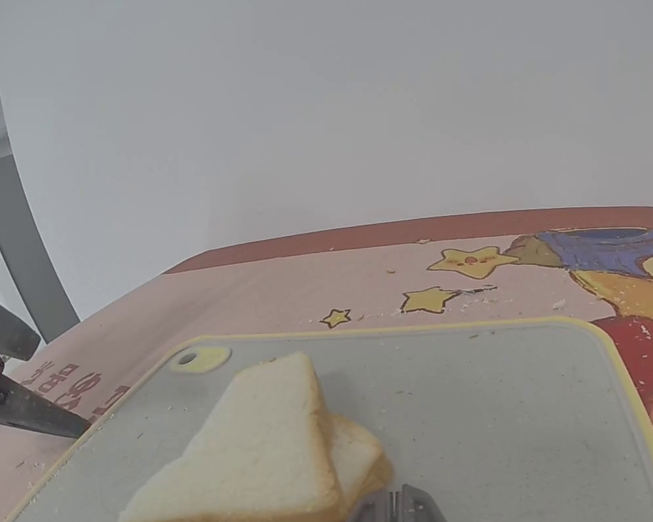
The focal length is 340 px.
Question: Is the surface at (366, 213) farther from the camera than the surface at (122, 405), or is it the other way around?
Answer: the surface at (366, 213)

Question: Find the distance between the surface at (87, 312) and the camera.
Answer: 1.009 m

Question: The surface at (469, 129) or the surface at (423, 306), which one's closer?
Answer: the surface at (423, 306)

Question: how far away is the surface at (329, 250) from the camera in this shot
Answer: 0.367 m

Question: Checking: how far is the surface at (537, 210) from my camera right now?
Answer: 0.320 m

